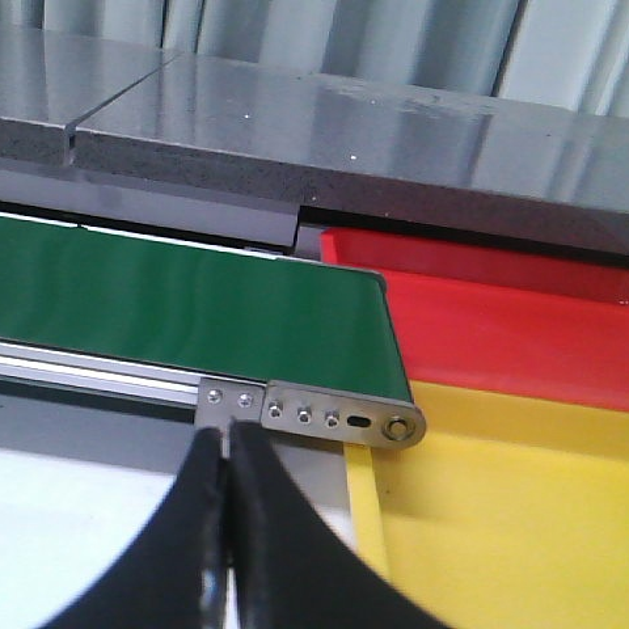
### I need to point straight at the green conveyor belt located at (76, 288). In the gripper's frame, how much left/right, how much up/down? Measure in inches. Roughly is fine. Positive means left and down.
[4, 2]

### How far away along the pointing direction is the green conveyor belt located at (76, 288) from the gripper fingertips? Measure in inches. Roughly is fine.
10

